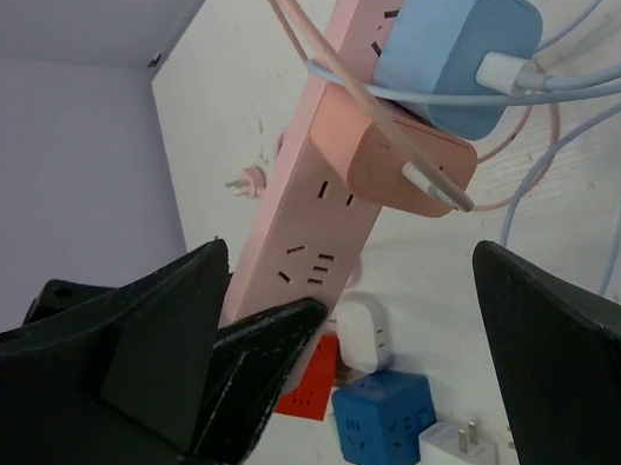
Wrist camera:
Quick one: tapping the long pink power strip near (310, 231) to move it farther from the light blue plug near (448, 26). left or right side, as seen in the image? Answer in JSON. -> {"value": "right"}
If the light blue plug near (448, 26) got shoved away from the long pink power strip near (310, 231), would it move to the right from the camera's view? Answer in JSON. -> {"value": "yes"}
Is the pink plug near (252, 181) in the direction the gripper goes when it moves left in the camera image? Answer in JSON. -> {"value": "yes"}
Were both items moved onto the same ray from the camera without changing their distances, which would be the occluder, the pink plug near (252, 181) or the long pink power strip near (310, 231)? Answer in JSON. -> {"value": "the long pink power strip"}
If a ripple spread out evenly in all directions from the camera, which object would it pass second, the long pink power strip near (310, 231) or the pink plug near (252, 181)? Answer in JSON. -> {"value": "the pink plug"}
